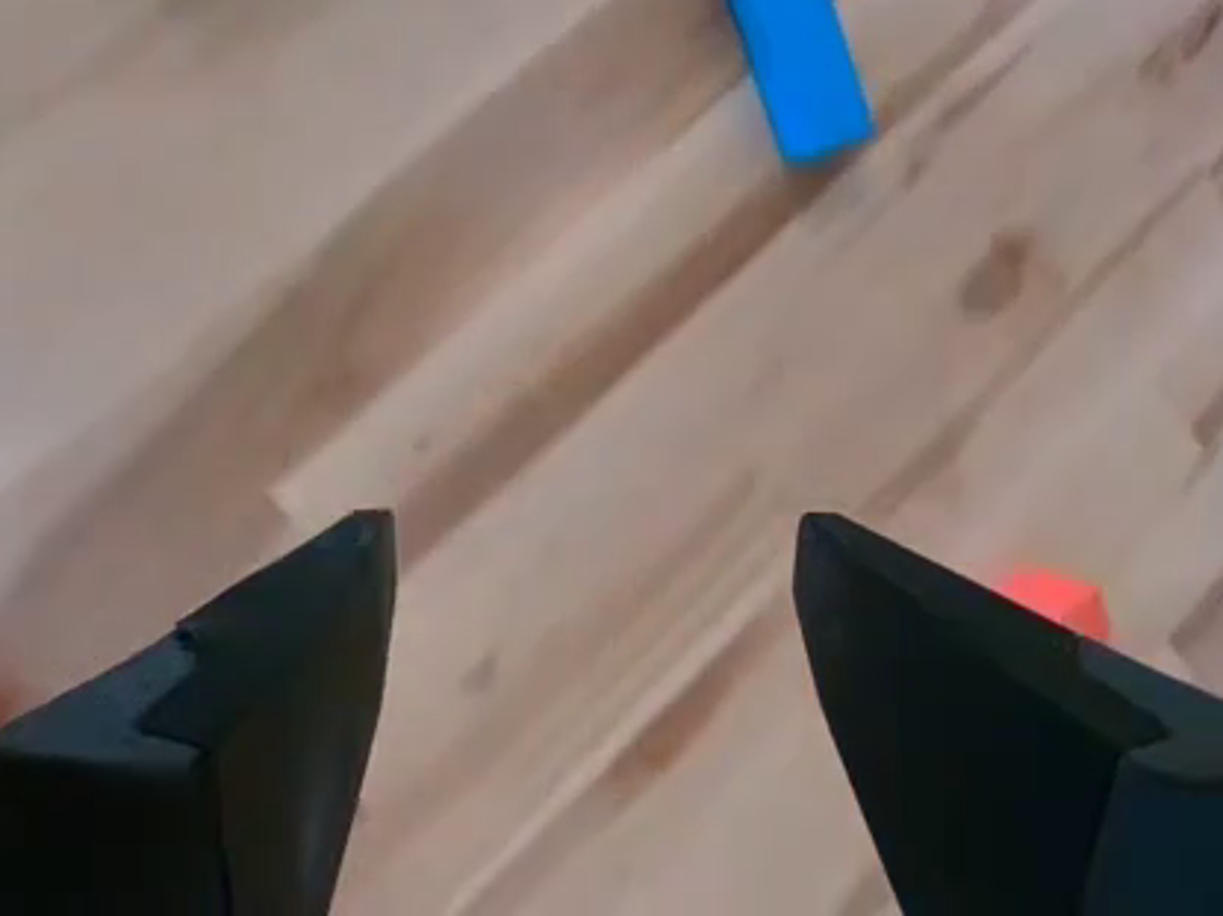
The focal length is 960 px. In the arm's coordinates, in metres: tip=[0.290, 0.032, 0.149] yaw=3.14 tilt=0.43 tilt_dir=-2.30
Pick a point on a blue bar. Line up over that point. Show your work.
Blue bar: at (791, 27)
Going straight down, the gripper lands at: (391, 446)
Gap right in the image ≈ 0.115 m
Gap up in the image ≈ 0.120 m
Image right, in the arm's axes = (cos(yaw), sin(yaw)) = (cos(3.14), sin(3.14)) = (-1.000, 0.002)
Image up, in the arm's axes = (-sin(yaw), cos(yaw)) = (-0.002, -1.000)
Move = gap right * image right + gap up * image up = 0.115 * (-1.000, 0.002) + 0.120 * (-0.002, -1.000) = (-0.115, -0.120) m
Goal = tip + move = (0.290, 0.032) + (-0.115, -0.120) = (0.175, -0.088) m
Length of the move = sqrt((-0.115)^2 + (-0.120)^2) = 0.166 m
Lined up already (within 0.02 m)? 0.166 >= 0.02, so no
